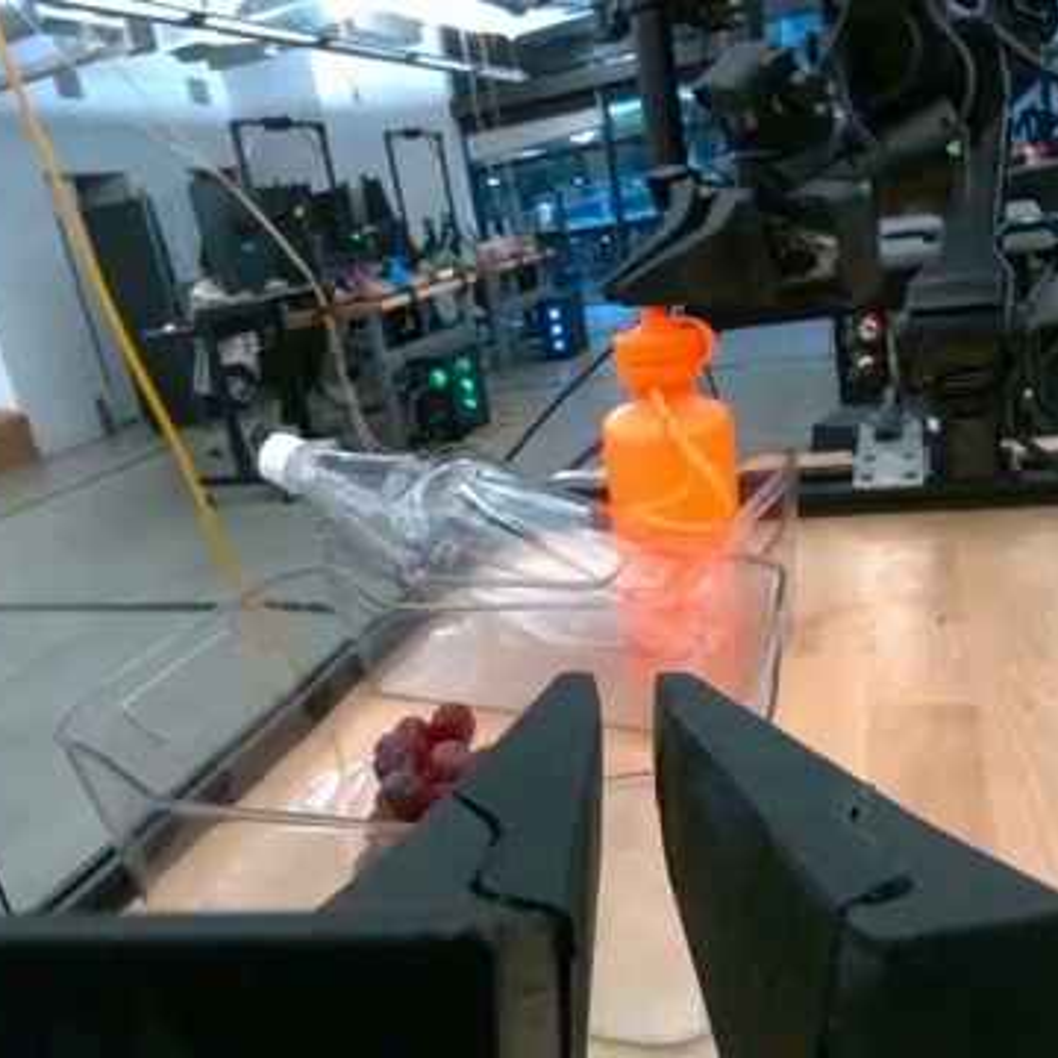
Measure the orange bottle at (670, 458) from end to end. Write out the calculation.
True span ≈ 18.0 cm
Edges: (670, 315), (670, 653)
Apparent span = 653 − 315 = 338 px
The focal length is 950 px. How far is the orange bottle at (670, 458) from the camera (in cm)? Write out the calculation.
Depth = focal length × true span ÷ apparent span = 950 × 18.0 ÷ 338 = 50.6 cm
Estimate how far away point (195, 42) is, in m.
5.478
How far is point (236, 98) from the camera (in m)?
5.597
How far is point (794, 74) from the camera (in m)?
0.462
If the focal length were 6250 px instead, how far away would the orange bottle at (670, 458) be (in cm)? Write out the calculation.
Depth = focal length × true span ÷ apparent span = 6250 × 18.0 ÷ 338 = 332.8 cm
